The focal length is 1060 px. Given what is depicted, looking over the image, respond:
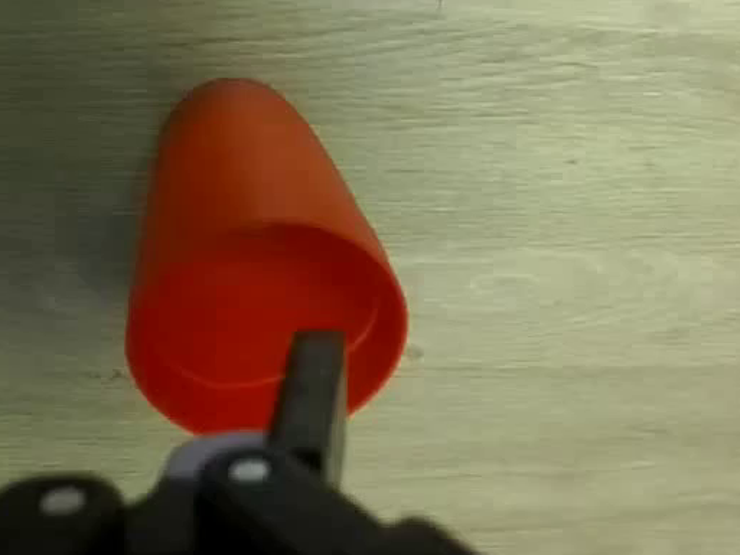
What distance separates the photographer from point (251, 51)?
0.397m

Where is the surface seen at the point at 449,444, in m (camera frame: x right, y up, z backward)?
(0.040, -0.083, -0.526)

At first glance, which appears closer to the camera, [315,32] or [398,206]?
[315,32]

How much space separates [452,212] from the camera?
454 mm

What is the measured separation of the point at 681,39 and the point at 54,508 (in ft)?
1.247

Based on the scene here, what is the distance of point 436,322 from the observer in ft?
1.586

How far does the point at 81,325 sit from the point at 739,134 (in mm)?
296

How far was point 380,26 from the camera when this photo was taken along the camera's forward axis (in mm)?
402

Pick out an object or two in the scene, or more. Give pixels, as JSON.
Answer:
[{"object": "orange cup", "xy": [257, 261]}]

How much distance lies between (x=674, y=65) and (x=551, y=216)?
8.2 centimetres

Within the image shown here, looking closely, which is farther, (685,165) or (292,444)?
(685,165)

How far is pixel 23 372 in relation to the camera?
453 mm

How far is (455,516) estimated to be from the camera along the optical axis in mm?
555

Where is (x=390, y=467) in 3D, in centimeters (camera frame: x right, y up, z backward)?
(1.0, -9.5, -52.6)

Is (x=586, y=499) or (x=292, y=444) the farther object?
(x=586, y=499)

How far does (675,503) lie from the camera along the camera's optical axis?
58.4 cm

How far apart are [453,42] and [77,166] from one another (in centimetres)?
15.2

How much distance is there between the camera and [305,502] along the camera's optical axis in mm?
111
